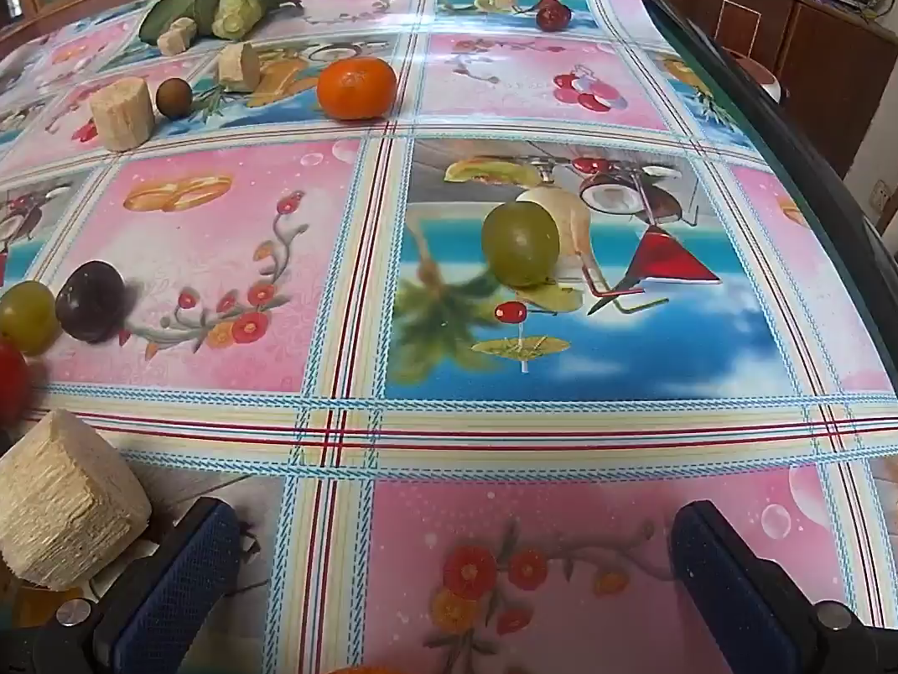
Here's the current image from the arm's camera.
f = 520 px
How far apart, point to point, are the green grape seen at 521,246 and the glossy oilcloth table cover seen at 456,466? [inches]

2.5

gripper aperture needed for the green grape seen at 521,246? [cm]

2.3

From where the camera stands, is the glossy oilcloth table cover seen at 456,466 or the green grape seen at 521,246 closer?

glossy oilcloth table cover

